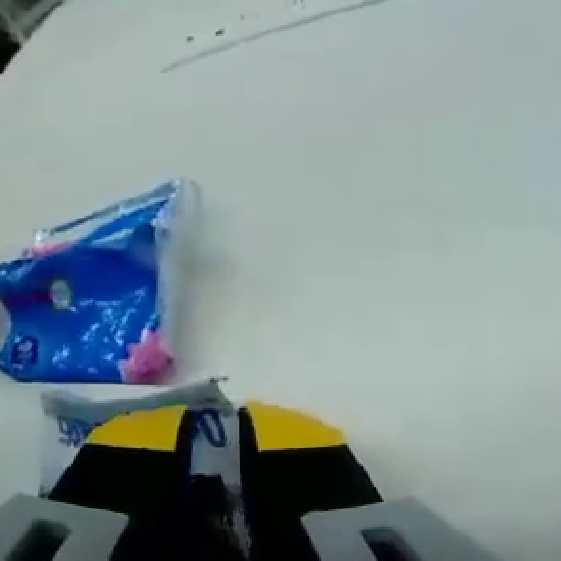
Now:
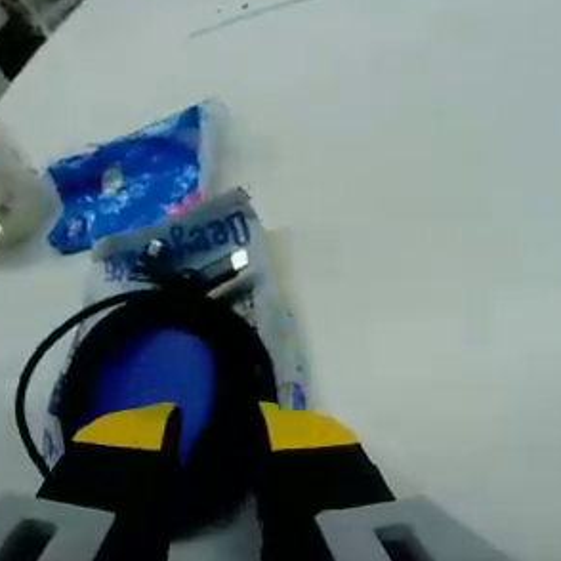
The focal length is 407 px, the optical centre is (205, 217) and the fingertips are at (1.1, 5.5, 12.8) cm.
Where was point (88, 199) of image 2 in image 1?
[37, 314]
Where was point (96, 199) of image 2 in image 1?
[45, 315]
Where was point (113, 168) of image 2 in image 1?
[61, 282]
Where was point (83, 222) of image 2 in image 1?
[33, 343]
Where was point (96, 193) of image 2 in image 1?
[45, 308]
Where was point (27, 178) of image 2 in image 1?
out of view
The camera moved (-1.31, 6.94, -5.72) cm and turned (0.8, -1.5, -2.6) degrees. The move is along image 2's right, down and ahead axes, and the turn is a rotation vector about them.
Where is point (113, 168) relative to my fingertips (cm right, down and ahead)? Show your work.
In image 1: (61, 282)
Lens distortion: small
Corrected for the turn = (61, 282) rotated by (-0.8, 1.5, 2.6) degrees = (70, 281)
Disparity in y = 281 − 168 = 113 px
Pixels from centre = 281 − 217 = 64 px
Depth = (focal length × move down − pixels from centre × move ahead) / disparity = (407 × 6.94 − 64 × (-5.72)) / 113 = (2824.58 − (-366.08)) / 113 = 3190.66 / 113 = 28.2 cm
Right of the camera ≈ -6.6 cm
Down from the camera ≈ -3.5 cm
Offset = (right, down, depth) − fingertips = (-6.6, -3.5, 28.2) − (1.1, 5.5, 12.8) = (-7.7, -9.0, 15.4) cm
Between the fingers? no
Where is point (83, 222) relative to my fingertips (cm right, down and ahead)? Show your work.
In image 1: (33, 343)
Lens distortion: too large to triangulate
Depth by eye ≈ 27.2 cm
Right of the camera ≈ -8.5 cm
Down from the camera ≈ 0.3 cm
Offset = (right, down, depth) − fingertips = (-8.5, 0.3, 27.2) − (1.1, 5.5, 12.8) = (-9.6, -5.2, 14.4) cm
Between the fingers? no
